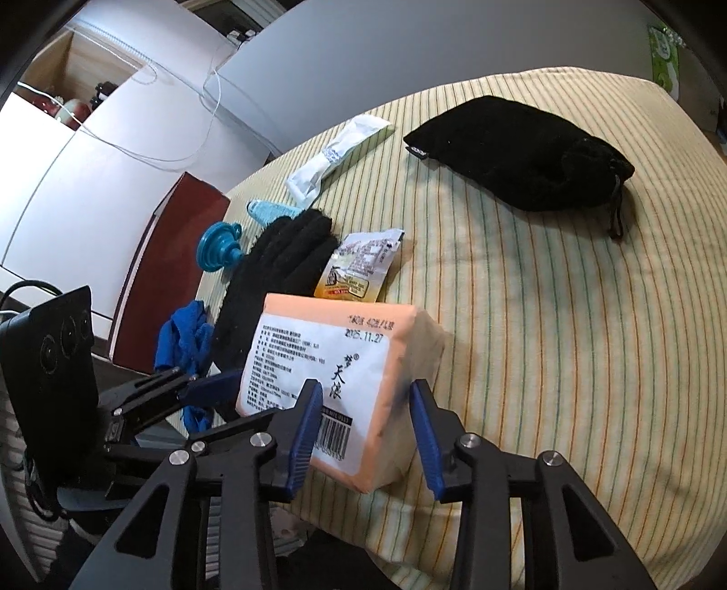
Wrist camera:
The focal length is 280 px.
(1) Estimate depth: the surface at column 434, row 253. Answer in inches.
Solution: 6.2 inches
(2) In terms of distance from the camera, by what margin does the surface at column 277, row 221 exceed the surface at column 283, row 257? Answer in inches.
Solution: 1.3 inches
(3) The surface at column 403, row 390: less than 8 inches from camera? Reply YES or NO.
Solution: YES
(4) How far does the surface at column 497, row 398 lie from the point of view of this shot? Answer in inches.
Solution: 4.6 inches
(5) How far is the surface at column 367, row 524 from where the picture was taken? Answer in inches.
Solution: 4.9 inches
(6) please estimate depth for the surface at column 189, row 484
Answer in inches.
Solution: 2.0 inches
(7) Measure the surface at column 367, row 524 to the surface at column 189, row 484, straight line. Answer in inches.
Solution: 4.5 inches
